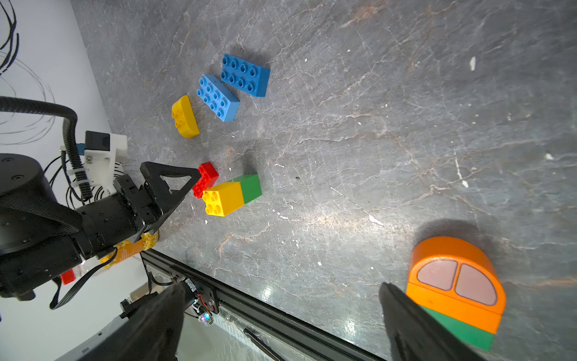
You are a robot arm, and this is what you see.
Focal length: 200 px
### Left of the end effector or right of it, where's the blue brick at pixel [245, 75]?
Left.

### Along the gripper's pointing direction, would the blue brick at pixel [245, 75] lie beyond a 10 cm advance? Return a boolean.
True

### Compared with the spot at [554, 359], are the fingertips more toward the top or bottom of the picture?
Top.

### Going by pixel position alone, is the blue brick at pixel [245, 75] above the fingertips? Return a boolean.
True.

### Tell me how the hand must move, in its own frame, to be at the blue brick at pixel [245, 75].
4.9 cm left; 8.4 cm up; 21.5 cm forward.

